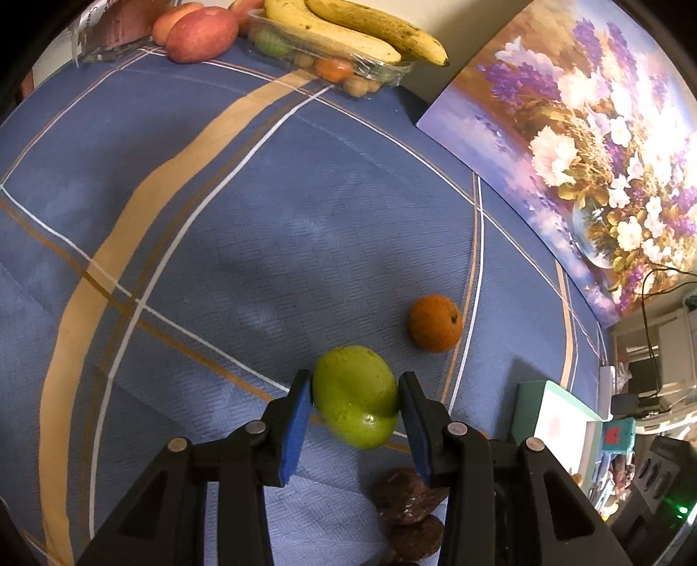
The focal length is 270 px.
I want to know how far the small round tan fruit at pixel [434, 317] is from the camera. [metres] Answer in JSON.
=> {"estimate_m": 0.151}
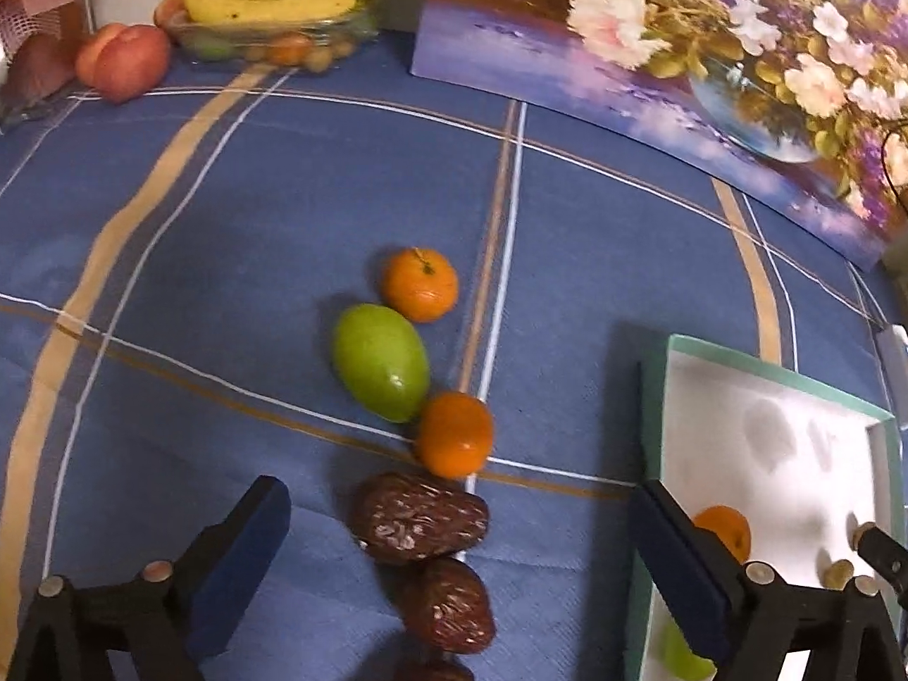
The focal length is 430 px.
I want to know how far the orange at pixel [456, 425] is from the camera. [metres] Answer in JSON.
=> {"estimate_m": 0.165}
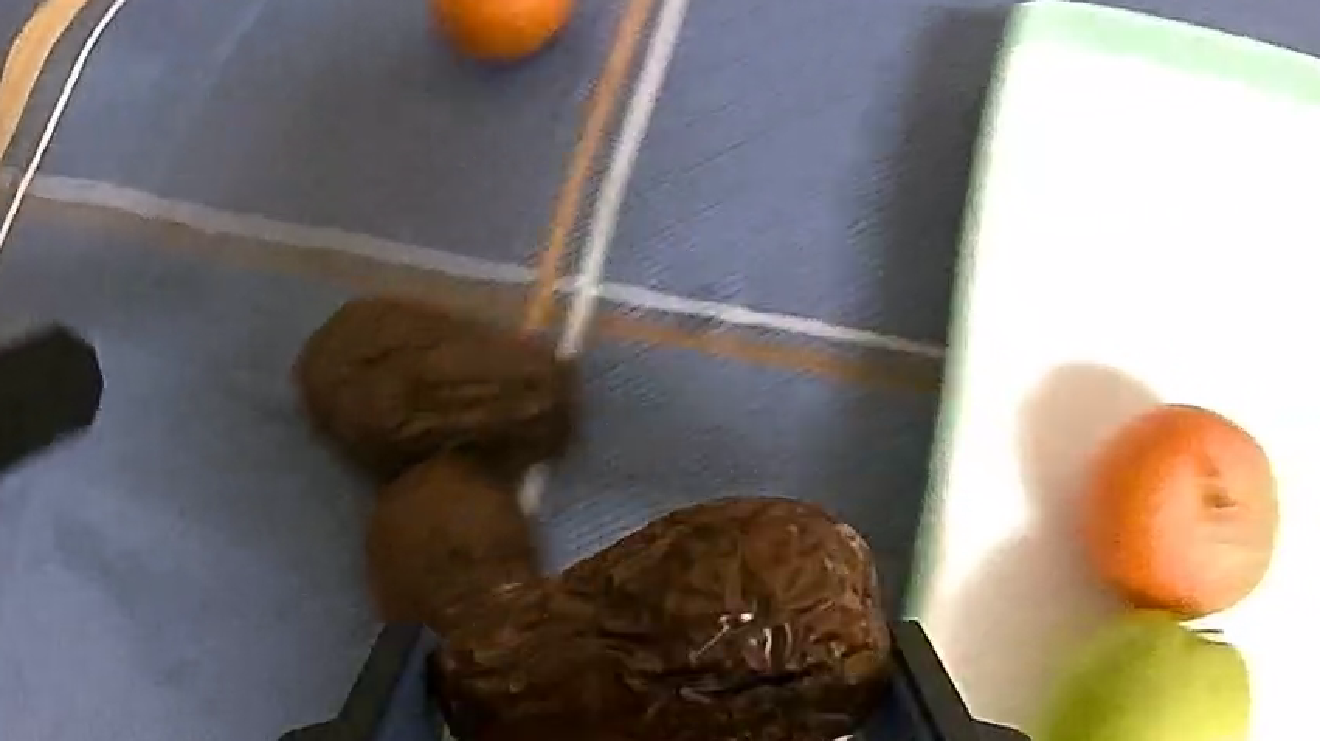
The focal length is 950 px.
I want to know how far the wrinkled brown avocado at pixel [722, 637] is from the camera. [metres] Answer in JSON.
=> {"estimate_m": 0.097}
